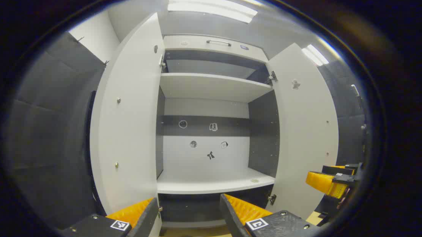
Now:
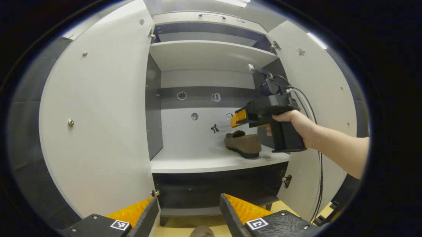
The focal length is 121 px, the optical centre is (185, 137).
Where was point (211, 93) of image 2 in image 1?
[209, 122]
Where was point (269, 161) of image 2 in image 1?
[257, 184]
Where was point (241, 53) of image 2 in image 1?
[240, 86]
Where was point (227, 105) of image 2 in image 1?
[223, 135]
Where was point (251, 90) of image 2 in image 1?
[245, 120]
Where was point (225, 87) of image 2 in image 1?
[222, 117]
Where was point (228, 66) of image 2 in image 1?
[226, 97]
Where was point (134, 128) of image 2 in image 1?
[148, 157]
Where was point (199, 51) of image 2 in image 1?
[202, 84]
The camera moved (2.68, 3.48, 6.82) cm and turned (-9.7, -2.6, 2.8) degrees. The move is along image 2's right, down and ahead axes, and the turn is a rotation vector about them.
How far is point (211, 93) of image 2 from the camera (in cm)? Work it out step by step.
In image 1: (209, 122)
Lens distortion: too large to triangulate
Estimated depth ≈ 49.9 cm
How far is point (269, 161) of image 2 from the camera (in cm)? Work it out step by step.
In image 1: (257, 184)
Lens distortion: too large to triangulate
Estimated depth ≈ 29.8 cm
